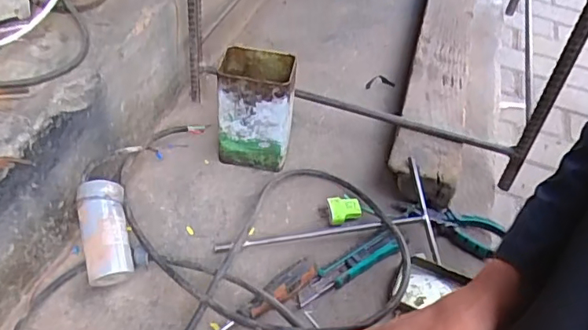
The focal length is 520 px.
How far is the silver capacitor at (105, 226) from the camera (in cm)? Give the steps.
Edge pixels: (97, 179), (112, 284)
Real size ≈ 12.3 cm
Size in the image = sqrt((112 - 97)^2 + (284 - 179)^2) = 106 px
Distance = focal length * real size / size in the image = 520 * 12.3 / 106 = 60.3 cm
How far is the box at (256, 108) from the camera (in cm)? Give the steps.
Edge pixels: (259, 49), (249, 167)
Real size ≈ 16.7 cm
Size in the image = sqrt((259 - 249)^2 + (167 - 49)^2) = 118 px
Distance = focal length * real size / size in the image = 520 * 16.7 / 118 = 73.6 cm
